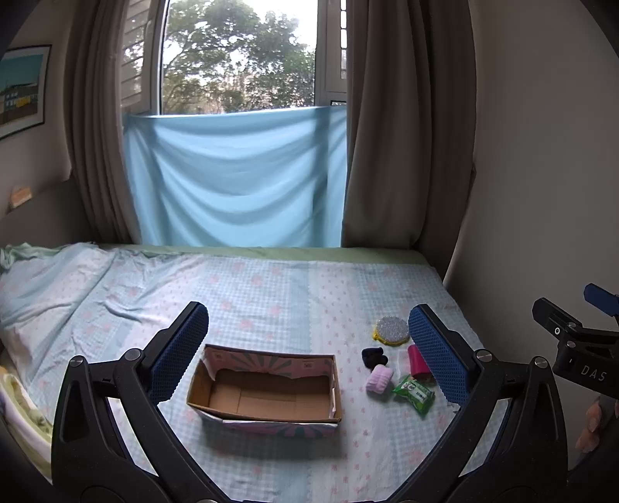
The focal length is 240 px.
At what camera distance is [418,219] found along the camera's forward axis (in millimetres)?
993

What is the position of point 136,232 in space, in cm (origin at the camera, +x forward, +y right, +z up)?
(111.6, -100.4, 2.6)

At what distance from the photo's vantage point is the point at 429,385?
1.568ft

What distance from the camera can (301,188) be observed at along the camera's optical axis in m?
1.183

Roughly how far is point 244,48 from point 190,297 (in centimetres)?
114.9

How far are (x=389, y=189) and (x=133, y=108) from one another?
1436 millimetres

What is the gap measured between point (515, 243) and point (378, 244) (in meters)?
0.629

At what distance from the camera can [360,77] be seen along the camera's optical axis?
759 mm

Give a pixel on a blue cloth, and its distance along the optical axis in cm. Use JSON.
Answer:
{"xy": [236, 182], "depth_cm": 115.5}

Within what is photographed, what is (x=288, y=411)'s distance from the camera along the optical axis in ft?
1.458

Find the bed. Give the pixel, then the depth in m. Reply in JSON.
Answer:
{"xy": [271, 286], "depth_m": 0.843}

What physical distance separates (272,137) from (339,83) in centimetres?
41.7

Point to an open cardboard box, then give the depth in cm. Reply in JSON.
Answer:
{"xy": [267, 391], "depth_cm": 49.1}

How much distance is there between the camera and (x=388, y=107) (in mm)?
791

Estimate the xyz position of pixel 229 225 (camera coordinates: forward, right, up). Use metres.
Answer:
(1.265, -0.443, 0.064)

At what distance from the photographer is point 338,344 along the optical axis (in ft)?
2.082

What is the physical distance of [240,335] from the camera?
0.647 meters

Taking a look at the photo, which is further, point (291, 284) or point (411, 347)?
point (291, 284)

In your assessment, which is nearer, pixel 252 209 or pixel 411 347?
pixel 411 347

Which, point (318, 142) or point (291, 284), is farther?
point (318, 142)
